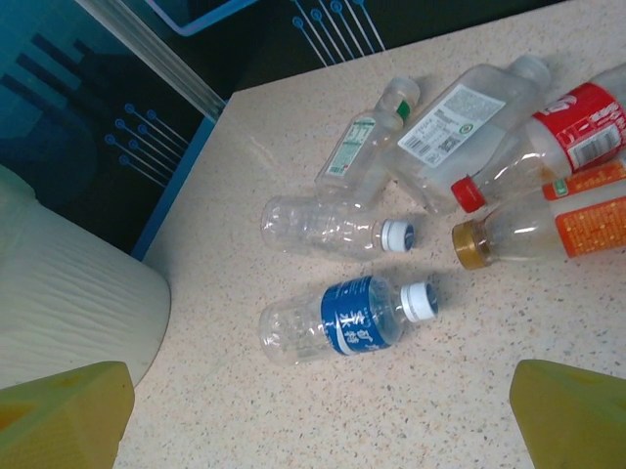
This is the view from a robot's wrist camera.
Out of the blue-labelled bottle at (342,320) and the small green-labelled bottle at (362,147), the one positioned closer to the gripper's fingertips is the blue-labelled bottle.
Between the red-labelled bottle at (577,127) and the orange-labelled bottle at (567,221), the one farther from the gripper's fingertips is the red-labelled bottle.
